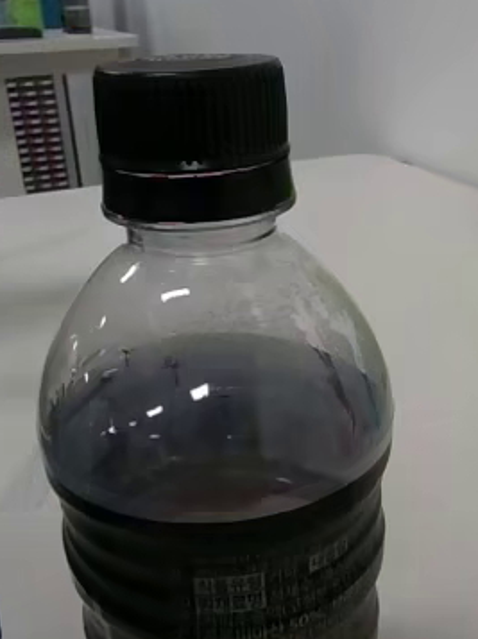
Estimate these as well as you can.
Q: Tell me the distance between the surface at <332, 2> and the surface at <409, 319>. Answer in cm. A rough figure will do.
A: 68 centimetres.
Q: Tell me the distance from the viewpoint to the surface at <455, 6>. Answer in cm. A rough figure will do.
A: 76 centimetres.
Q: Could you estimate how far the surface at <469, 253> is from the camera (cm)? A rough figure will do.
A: 58 centimetres.
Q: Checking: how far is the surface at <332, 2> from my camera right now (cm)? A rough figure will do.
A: 99 centimetres.
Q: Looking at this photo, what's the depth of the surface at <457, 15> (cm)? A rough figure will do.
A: 76 centimetres.
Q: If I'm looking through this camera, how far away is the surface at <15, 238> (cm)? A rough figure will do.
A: 66 centimetres.
